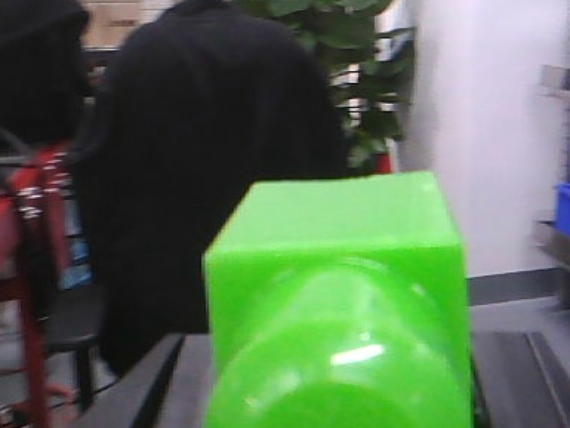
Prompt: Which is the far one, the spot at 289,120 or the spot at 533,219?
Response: the spot at 533,219

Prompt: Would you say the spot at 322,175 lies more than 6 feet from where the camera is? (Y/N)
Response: N

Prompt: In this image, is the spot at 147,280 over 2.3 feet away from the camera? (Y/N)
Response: Y

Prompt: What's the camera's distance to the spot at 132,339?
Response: 4.8 feet

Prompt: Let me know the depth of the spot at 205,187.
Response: 4.7 feet

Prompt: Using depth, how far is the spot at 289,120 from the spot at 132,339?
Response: 1.7 feet

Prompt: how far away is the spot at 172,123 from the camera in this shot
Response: 4.6 feet

